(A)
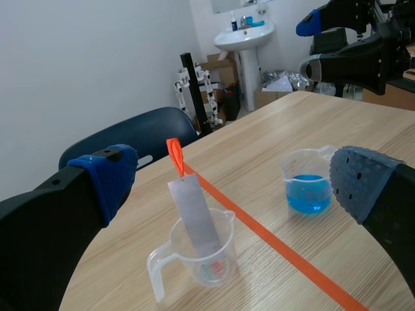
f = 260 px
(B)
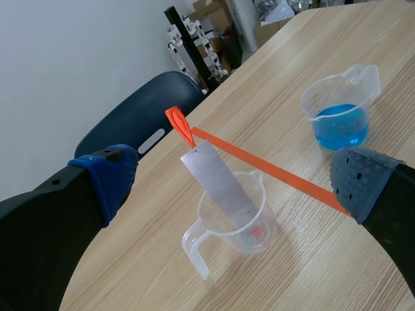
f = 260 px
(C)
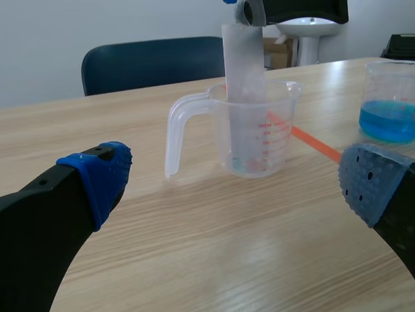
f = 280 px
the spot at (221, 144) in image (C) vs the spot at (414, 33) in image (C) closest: the spot at (221, 144) in image (C)
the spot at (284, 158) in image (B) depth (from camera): 44 centimetres
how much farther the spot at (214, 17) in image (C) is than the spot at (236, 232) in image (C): 143 centimetres
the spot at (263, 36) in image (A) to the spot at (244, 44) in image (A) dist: 18 centimetres
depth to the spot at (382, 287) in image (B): 26 centimetres
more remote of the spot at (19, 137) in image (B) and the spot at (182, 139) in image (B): the spot at (19, 137) in image (B)
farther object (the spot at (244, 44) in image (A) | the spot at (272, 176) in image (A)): the spot at (244, 44) in image (A)
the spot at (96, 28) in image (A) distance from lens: 127 centimetres
